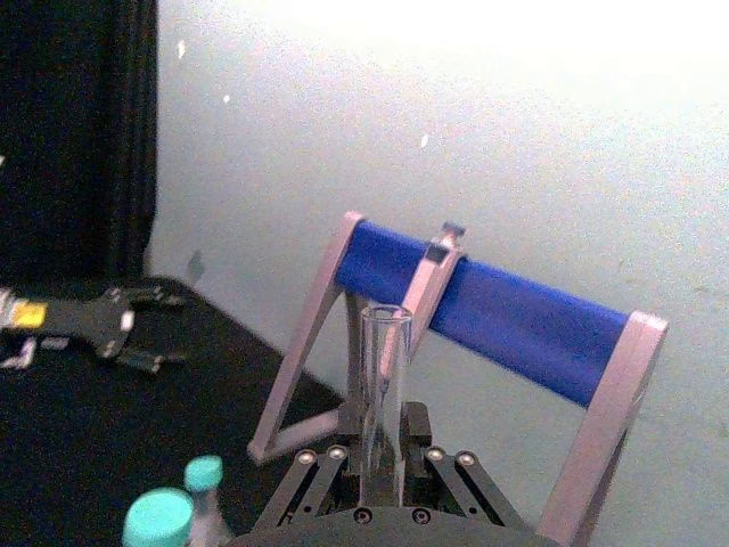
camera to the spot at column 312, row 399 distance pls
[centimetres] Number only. 61.3
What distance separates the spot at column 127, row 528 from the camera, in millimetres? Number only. 235
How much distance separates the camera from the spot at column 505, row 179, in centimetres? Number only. 45.8
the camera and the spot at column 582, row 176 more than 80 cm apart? no
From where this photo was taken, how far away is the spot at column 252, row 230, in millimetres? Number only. 760
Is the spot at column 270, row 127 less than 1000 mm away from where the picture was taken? yes
